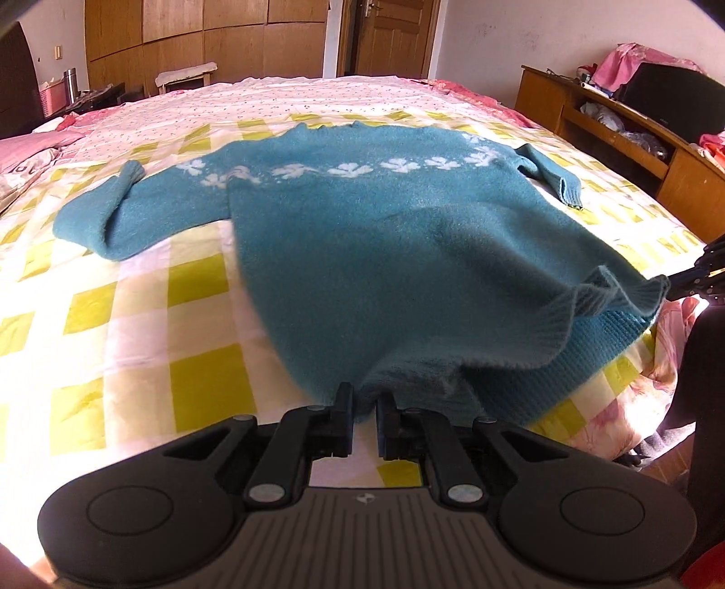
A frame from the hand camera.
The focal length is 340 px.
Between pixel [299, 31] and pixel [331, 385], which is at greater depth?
It's pixel [299, 31].
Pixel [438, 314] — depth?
I'd estimate 236 millimeters.
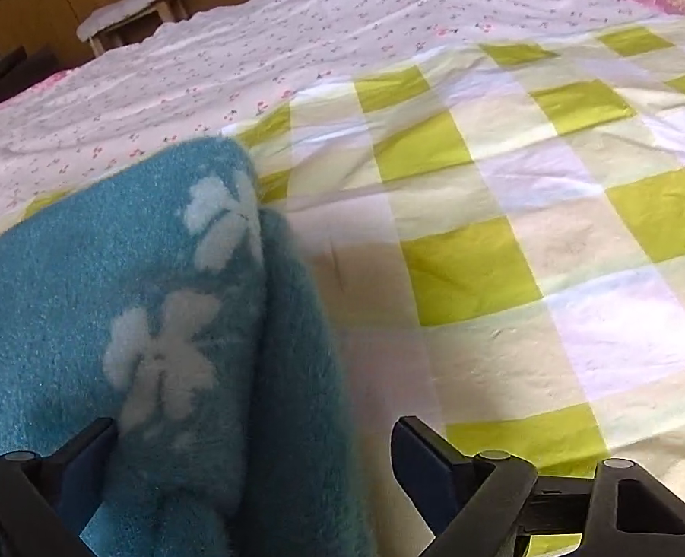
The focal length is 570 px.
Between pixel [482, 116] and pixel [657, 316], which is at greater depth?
It's pixel [482, 116].
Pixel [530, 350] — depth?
I'd estimate 214 millimeters.
